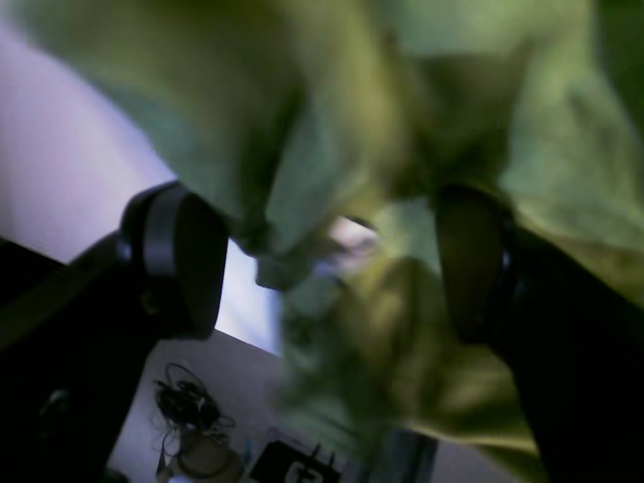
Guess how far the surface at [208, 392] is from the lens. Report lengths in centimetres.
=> About 173.7cm.
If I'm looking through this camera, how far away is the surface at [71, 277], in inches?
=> About 2.6in.
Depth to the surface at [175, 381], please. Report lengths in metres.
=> About 1.821m.
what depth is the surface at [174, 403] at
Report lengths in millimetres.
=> About 1929mm.
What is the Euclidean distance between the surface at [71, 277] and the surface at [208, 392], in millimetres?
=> About 1878mm.
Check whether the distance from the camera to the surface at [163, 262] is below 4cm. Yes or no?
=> No.
